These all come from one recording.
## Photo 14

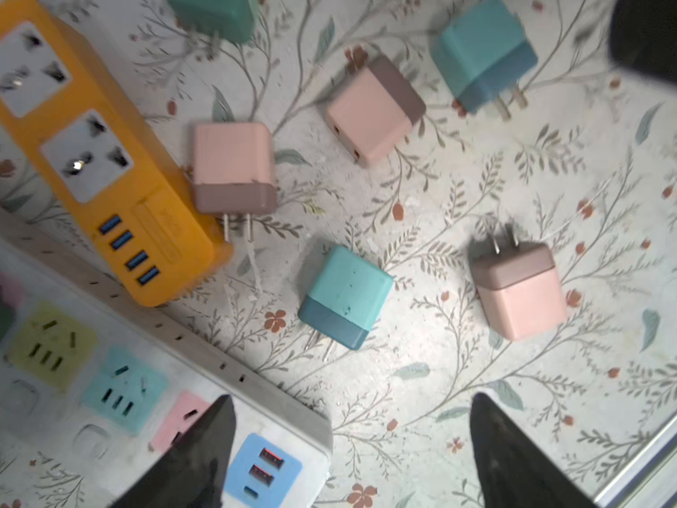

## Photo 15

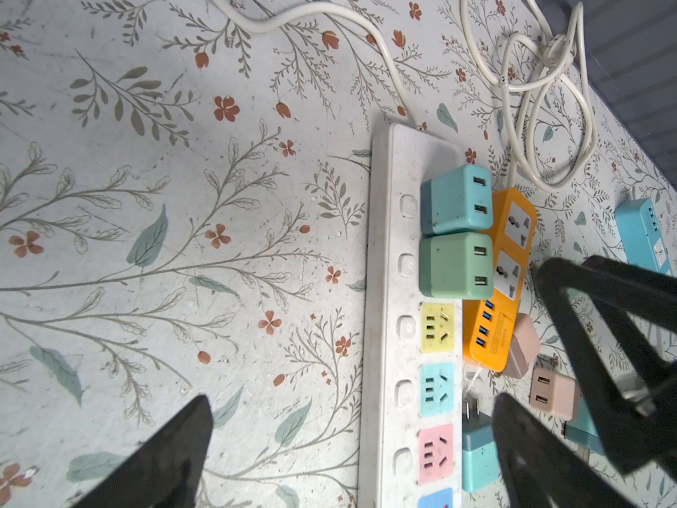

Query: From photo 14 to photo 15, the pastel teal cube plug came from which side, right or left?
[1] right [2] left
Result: 2
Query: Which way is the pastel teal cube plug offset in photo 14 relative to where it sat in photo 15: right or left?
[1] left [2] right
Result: 1
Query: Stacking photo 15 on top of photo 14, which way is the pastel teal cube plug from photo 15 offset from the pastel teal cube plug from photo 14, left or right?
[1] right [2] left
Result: 1
